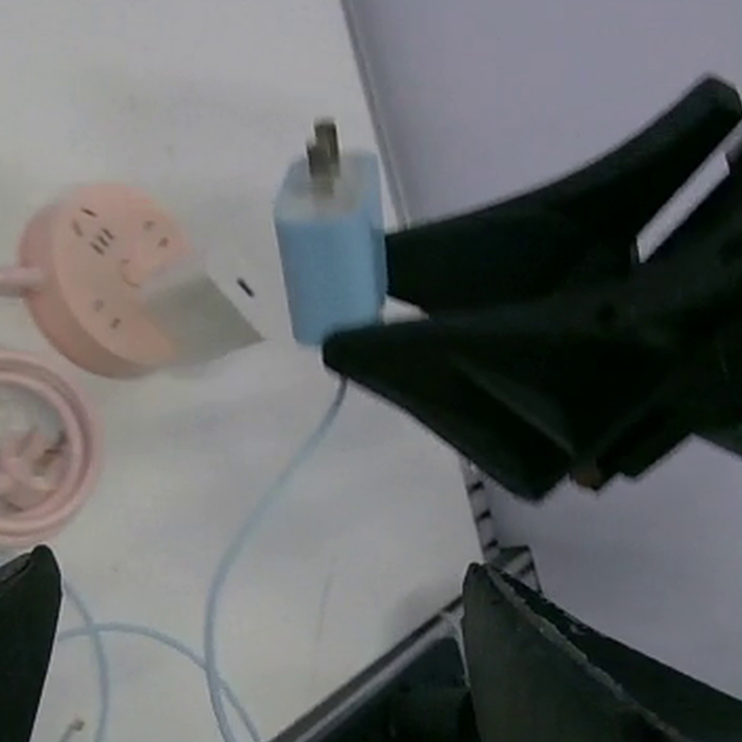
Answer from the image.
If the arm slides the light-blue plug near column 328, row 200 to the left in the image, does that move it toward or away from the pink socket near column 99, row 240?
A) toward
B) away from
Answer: A
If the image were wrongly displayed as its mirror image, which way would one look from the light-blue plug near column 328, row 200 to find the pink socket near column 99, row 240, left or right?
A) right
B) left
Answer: A
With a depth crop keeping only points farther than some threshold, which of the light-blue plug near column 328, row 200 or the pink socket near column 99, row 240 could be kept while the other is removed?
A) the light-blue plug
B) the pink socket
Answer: B
